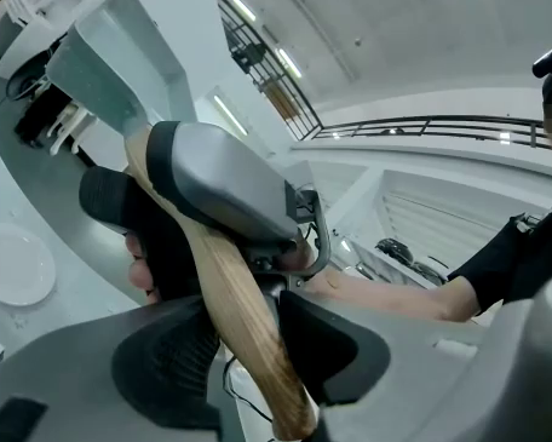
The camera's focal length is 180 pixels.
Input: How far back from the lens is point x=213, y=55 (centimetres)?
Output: 154.7 centimetres, roughly.
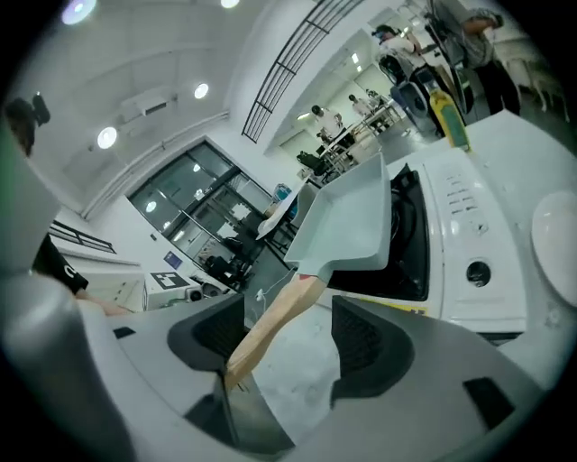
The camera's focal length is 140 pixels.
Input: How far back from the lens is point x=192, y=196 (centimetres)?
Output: 403.6 centimetres, roughly.
